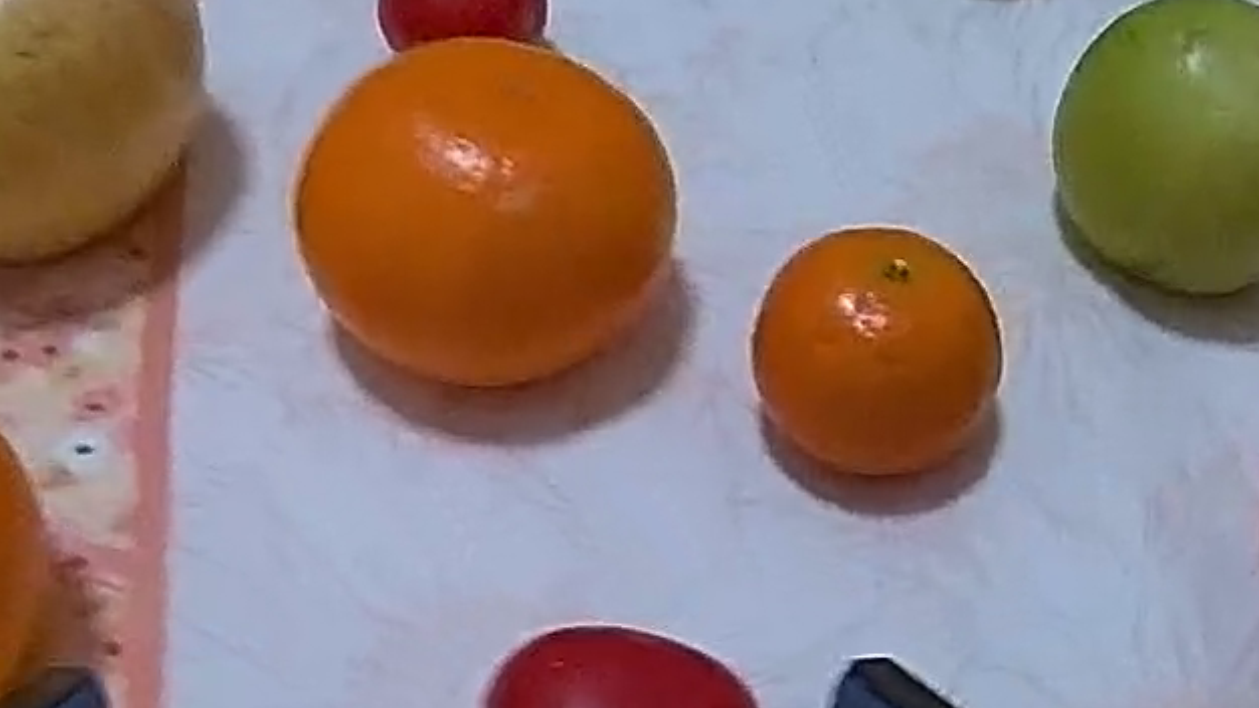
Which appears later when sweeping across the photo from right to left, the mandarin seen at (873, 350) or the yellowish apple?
the yellowish apple

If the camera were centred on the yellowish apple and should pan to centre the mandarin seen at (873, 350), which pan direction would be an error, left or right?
left

